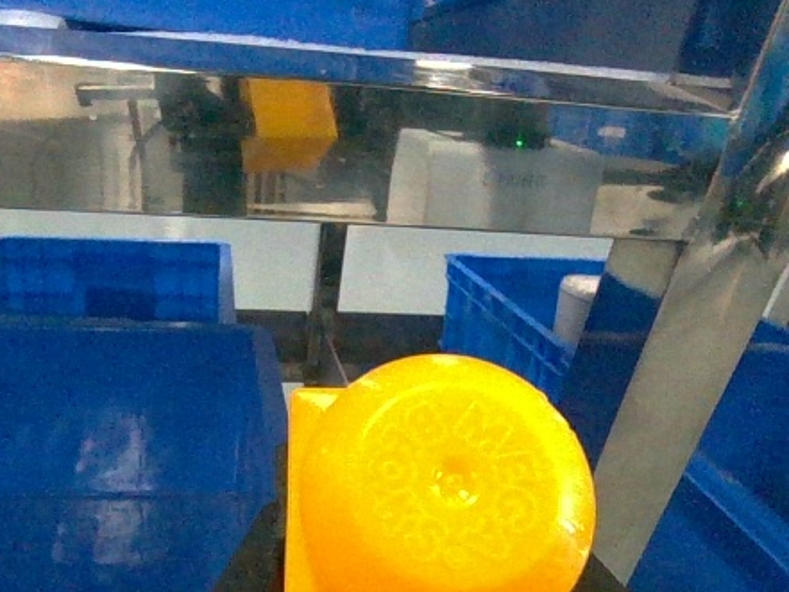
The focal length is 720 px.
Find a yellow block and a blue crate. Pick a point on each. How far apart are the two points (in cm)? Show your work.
Yellow block: pixel (435, 532), depth: about 6.6 cm
Blue crate: pixel (16, 515), depth: about 62.6 cm
Gap in the image plane: about 30.8 cm
Depth gap = 62.6 - 6.6 = 56.0 cm
Total distance = sqrt(gap in the image plane^2 + depth gap^2) = sqrt(30.8^2 + 56.0^2) = 63.9 cm
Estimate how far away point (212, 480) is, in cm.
66.9
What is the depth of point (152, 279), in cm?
103.0
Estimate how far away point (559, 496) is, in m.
0.07
